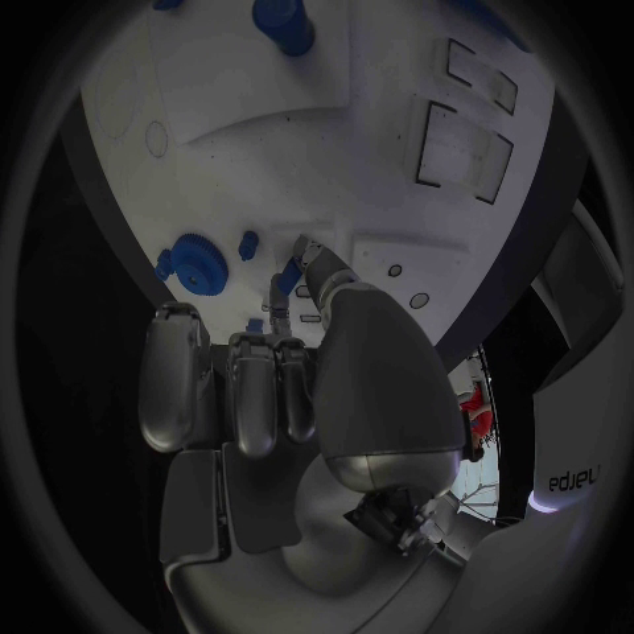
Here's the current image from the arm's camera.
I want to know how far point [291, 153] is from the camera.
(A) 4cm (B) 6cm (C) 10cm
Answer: C
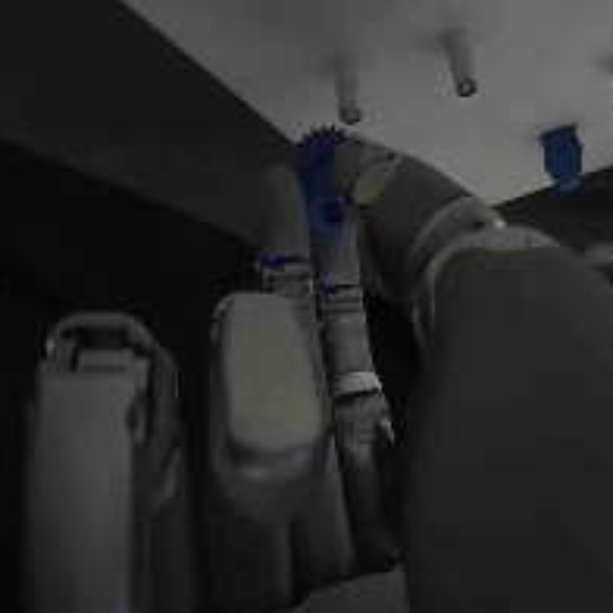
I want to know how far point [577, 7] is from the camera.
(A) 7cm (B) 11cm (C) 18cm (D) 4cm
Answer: B
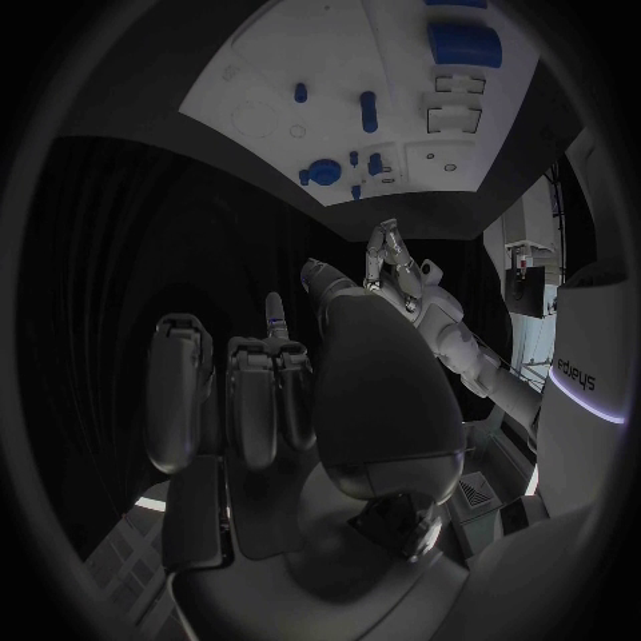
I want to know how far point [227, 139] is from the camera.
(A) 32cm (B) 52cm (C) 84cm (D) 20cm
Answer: D
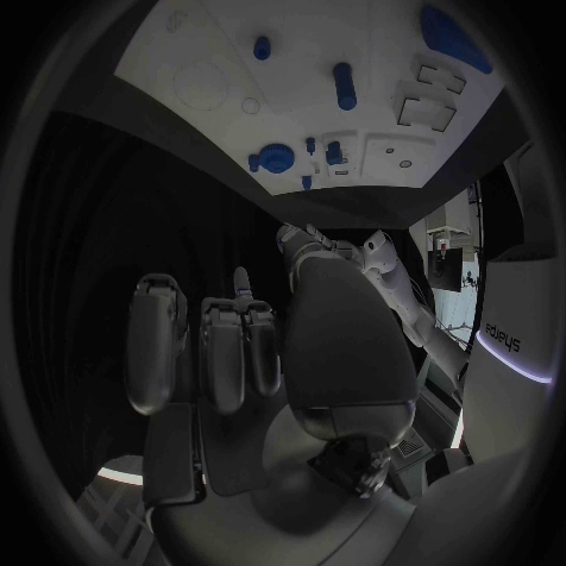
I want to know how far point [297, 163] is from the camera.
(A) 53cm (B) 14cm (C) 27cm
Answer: C
